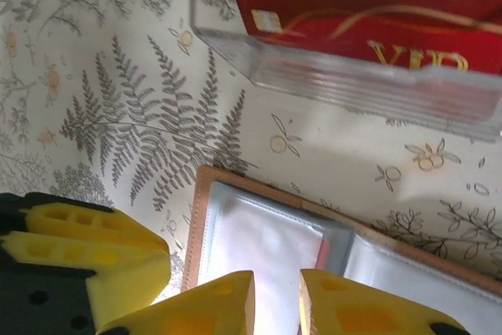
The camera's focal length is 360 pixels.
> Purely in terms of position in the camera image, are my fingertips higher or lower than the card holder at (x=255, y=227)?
lower
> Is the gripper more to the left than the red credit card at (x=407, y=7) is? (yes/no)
yes
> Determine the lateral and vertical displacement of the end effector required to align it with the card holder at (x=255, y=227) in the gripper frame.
left 0.9 centimeters; down 2.8 centimeters
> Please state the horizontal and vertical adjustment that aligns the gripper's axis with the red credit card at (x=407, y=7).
right 3.5 centimeters; up 6.7 centimeters
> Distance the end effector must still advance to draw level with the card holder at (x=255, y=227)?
6.3 centimeters
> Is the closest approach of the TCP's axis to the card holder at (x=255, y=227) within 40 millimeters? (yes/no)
yes
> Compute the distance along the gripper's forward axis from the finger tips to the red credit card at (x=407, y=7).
3.2 centimeters
